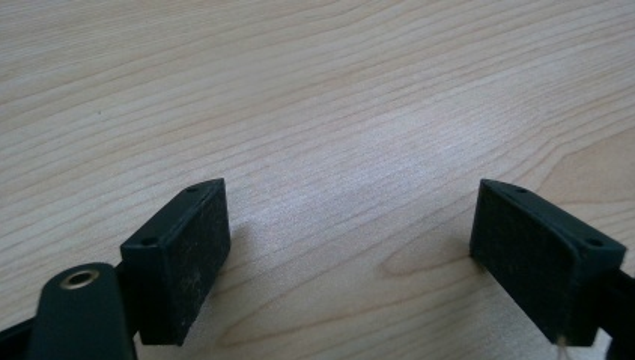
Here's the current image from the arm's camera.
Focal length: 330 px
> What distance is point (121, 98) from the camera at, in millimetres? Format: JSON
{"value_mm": 134}
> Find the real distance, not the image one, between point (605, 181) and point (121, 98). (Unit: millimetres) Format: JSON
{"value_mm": 189}
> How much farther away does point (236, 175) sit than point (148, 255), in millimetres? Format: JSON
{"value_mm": 57}
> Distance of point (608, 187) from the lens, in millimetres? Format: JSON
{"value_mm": 116}
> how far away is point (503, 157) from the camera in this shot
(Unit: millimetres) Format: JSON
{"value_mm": 122}
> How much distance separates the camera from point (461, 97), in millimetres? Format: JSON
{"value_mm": 135}
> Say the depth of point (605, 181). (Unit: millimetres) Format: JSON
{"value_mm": 117}
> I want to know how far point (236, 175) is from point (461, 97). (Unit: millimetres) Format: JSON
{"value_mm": 96}
